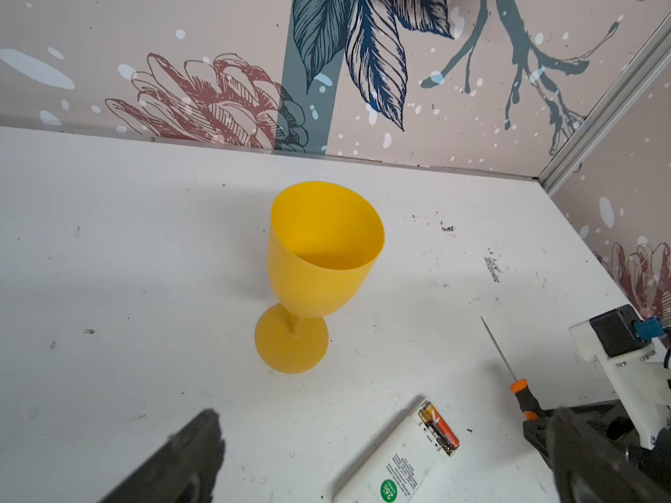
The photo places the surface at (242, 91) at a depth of 50.1 cm.
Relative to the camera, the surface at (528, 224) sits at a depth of 60.7 cm.
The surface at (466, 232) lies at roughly 54.4 cm from the camera.
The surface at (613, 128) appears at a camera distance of 62.0 cm.
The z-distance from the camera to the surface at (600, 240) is 65.8 cm.
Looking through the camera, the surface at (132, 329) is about 33.8 cm away.
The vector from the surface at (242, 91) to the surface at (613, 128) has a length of 73.1 cm.
